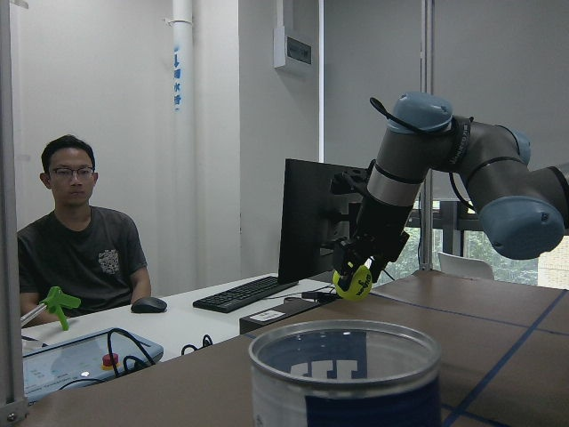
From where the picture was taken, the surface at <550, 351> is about 687 millimetres away.
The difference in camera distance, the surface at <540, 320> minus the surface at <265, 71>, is -1676 millimetres.
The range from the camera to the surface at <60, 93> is 2229 millimetres.
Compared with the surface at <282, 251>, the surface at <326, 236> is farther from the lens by 184 millimetres.
